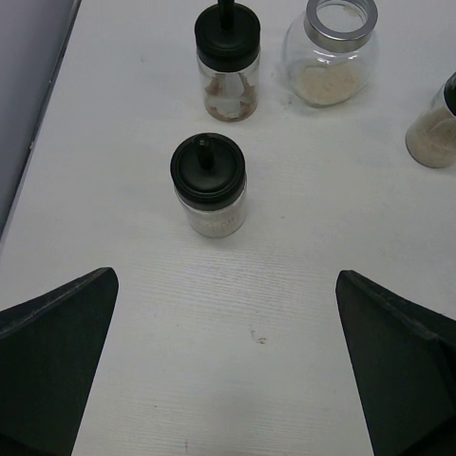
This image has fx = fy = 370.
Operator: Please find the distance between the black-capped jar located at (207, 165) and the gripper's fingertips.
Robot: 0.158 metres
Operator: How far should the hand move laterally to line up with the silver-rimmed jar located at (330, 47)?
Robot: 0.090 metres right
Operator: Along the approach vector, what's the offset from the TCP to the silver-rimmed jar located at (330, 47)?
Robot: 0.280 metres
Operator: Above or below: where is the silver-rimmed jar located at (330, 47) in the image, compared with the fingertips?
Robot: above
